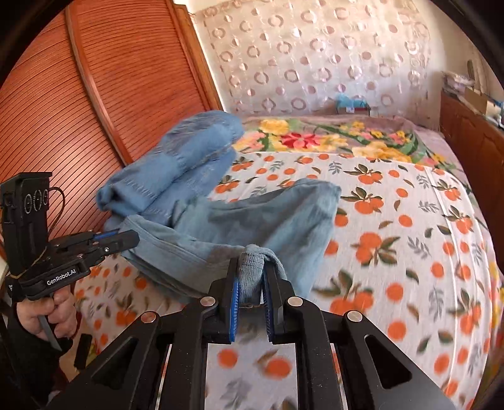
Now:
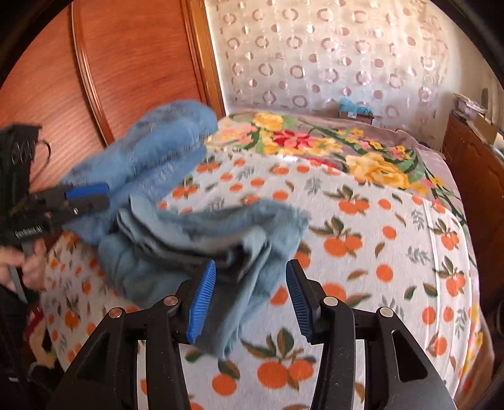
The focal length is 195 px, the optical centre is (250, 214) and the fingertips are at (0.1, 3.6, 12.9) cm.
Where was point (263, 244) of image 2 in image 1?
[311, 209]
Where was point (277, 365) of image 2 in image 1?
[344, 301]
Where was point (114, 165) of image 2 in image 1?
[162, 165]
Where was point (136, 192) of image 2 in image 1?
[184, 190]
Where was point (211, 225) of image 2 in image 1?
[261, 205]
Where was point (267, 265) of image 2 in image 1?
[318, 224]
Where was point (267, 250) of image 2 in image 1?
[315, 213]
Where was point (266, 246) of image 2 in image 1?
[314, 210]
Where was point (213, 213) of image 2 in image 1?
[259, 196]
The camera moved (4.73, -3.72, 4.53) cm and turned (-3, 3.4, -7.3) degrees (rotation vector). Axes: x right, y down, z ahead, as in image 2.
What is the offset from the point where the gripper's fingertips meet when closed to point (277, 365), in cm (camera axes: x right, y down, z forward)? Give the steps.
Match in image 1: (344, 301)
Lens distortion: too large to triangulate
Depth by eye: about 12.0 cm
Right of the camera: about 2.2 cm
Down from the camera: about 12.0 cm
From the fingertips = (right, down, depth) - fingertips = (2.2, 12.0, 12.0) - (0.1, 3.6, 12.9) = (2.1, 8.4, -0.9) cm
Between the fingers? no
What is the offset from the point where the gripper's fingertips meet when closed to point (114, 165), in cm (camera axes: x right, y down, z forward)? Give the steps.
Match in image 1: (162, 165)
Lens distortion: too large to triangulate
Depth by eye: about 21.2 cm
Right of the camera: about -18.6 cm
Down from the camera: about -6.7 cm
From the fingertips = (right, down, depth) - fingertips = (-18.6, -6.7, 21.2) - (0.1, 3.6, 12.9) = (-18.7, -10.3, 8.3) cm
Between the fingers? no
